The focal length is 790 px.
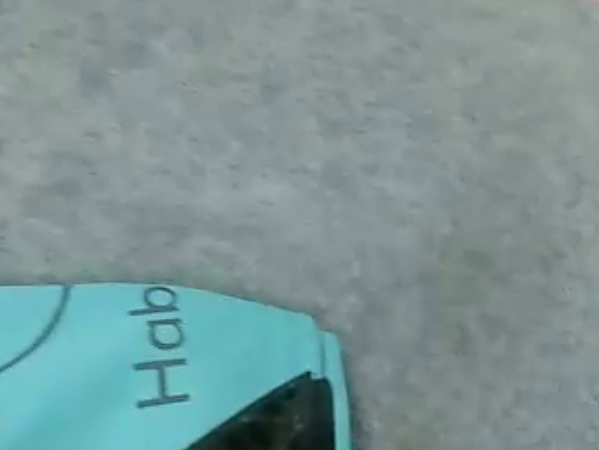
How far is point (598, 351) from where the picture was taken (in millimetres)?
380

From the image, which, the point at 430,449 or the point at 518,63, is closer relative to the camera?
the point at 430,449

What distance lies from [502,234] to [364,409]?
11.5 cm

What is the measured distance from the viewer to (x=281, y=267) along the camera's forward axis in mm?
340

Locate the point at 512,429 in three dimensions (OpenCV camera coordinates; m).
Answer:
(0.098, 0.094, 0.352)

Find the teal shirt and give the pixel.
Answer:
[84,442]

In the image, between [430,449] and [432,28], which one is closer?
[430,449]

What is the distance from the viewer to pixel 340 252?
13.84 inches

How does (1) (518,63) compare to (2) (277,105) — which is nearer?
(2) (277,105)

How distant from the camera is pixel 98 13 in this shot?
1.145 ft

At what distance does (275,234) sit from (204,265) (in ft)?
0.113

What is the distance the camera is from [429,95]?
393 millimetres

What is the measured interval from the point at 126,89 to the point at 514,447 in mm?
231

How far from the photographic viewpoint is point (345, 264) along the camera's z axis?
350 mm

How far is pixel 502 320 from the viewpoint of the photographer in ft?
1.207

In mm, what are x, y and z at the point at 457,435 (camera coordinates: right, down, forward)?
(70, 94, 342)

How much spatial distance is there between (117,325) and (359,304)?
10.8 centimetres

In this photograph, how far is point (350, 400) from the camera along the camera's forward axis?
33.1 cm
